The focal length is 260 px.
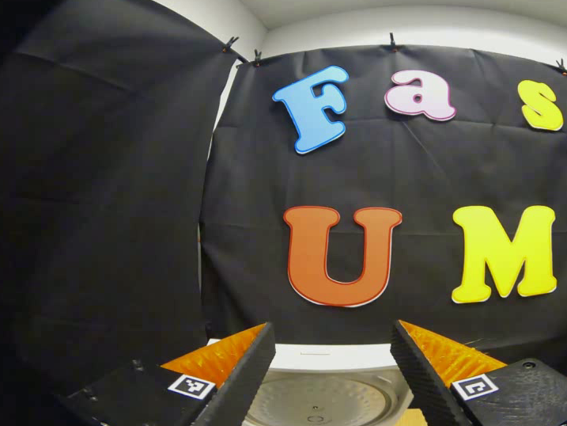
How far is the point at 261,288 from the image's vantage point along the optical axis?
0.647 meters

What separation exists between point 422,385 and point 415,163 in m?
0.634

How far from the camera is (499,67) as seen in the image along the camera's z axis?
0.468 meters

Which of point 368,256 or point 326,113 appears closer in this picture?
point 368,256

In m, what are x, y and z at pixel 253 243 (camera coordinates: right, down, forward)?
(-0.084, 0.092, 0.680)

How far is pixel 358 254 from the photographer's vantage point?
1.956ft

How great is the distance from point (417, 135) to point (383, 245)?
355 millimetres

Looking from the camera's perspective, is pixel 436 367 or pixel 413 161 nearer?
pixel 436 367

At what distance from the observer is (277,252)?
26.10 inches

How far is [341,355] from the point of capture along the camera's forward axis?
0.202 meters

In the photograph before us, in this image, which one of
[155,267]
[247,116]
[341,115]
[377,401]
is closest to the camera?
[377,401]

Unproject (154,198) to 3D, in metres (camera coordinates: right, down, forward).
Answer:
(-0.354, -0.044, 0.622)

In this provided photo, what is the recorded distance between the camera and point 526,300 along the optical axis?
38.2cm

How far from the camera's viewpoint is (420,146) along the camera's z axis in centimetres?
58.5

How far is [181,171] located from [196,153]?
0.272 feet

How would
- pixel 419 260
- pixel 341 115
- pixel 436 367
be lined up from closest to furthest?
pixel 436 367, pixel 419 260, pixel 341 115

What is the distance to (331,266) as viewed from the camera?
61.2cm

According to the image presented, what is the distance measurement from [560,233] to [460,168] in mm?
375

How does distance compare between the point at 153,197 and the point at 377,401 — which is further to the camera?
the point at 153,197

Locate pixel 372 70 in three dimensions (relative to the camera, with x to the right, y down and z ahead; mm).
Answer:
(259, -536, 672)

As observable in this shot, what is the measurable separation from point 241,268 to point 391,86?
75.0 centimetres

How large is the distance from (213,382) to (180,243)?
63.8 centimetres

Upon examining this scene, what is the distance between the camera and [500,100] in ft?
1.565
